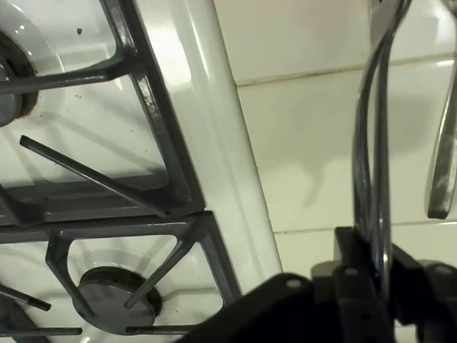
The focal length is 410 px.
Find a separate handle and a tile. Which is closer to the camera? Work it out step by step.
Separate handle: pixel (444, 165), depth ≈ 25.8 cm
Tile: pixel (295, 37), depth ≈ 22.5 cm
Compare the depths: 22.5 < 25.8
Answer: tile
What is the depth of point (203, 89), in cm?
25.3
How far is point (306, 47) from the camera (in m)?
0.23
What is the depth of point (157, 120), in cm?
26.5
